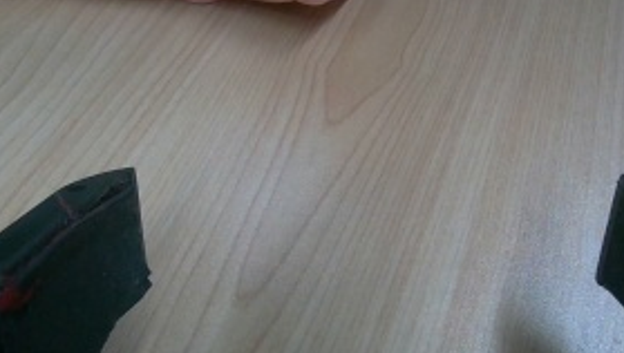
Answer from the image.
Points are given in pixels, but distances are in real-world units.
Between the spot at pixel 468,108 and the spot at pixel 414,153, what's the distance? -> 24 millimeters.
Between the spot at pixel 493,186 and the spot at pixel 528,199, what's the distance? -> 10 millimeters.
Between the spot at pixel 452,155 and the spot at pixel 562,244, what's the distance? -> 36 millimeters.
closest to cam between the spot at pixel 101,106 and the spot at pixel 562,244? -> The spot at pixel 562,244.
